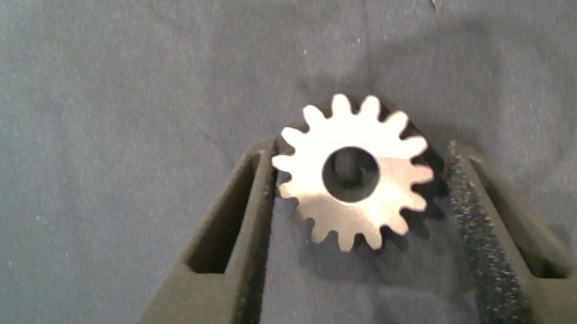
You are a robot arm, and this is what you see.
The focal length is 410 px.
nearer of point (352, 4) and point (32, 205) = Point (352, 4).
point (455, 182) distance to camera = 110 millimetres.
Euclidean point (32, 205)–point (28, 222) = 7 millimetres.
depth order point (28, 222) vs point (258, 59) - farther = Point (28, 222).
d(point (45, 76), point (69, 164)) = 30 millimetres.
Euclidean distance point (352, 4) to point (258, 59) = 33 millimetres.
